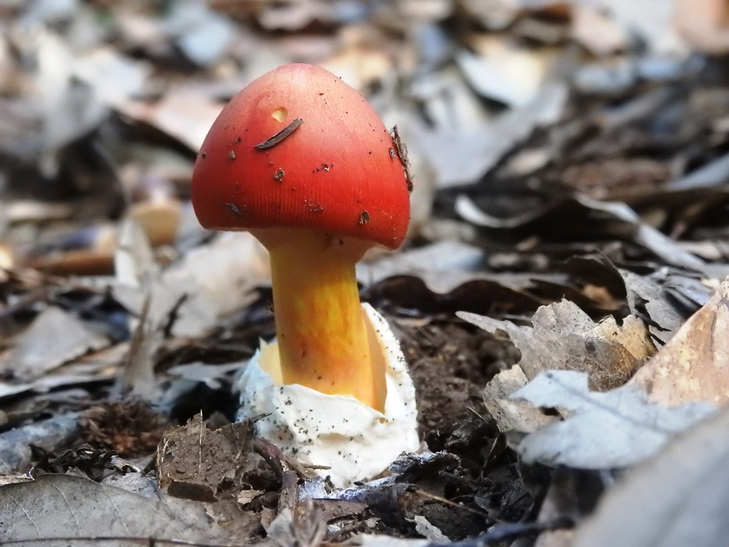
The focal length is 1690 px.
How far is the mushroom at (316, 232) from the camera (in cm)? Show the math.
Endpoints: (324, 68), (337, 487)
Real size ~ 10.4 cm
Apparent size = sqrt((337 - 324)**2 + (487 - 68)**2) = 419 px
Distance = focal length * real size / apparent size = 1690 * 10.4 / 419 = 41.9 cm
